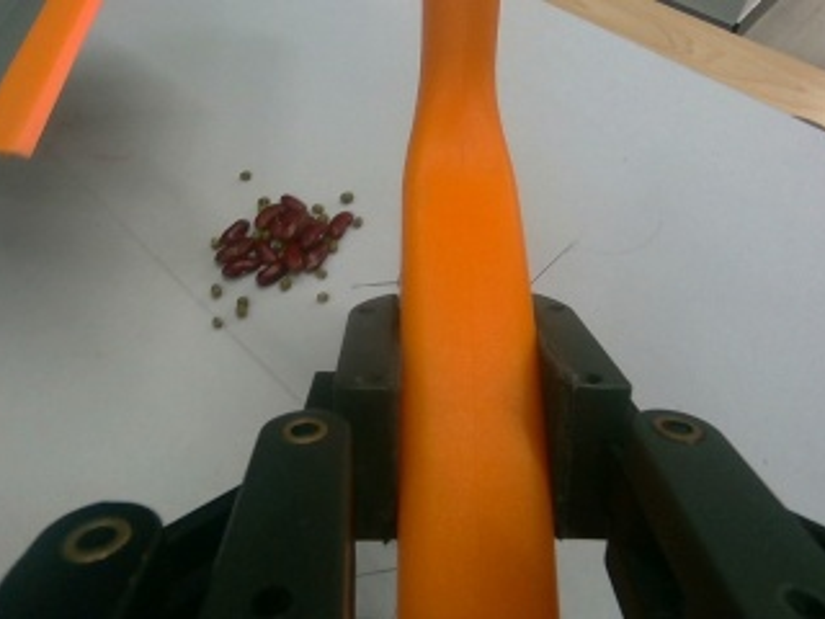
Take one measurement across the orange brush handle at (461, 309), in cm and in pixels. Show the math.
Actual size ≈ 2.1 cm
Endpoints: (404, 312), (530, 307)
Apparent size = √((530 - 404)² + (312 - 307)²) = 126 px
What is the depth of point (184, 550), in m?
0.064
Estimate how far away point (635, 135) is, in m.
0.294
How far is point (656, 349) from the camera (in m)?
0.221
